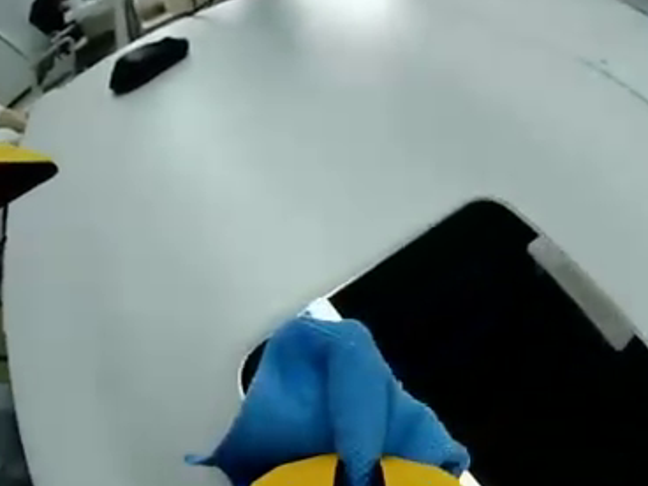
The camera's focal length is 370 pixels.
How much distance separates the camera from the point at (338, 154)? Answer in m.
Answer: 0.23 metres, roughly.
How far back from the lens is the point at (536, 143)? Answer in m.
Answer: About 0.22 metres.
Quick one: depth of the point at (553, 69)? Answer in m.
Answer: The depth is 0.29 metres.
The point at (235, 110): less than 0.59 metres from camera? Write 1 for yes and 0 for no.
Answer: 1
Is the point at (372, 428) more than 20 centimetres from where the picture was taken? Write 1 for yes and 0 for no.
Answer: 0
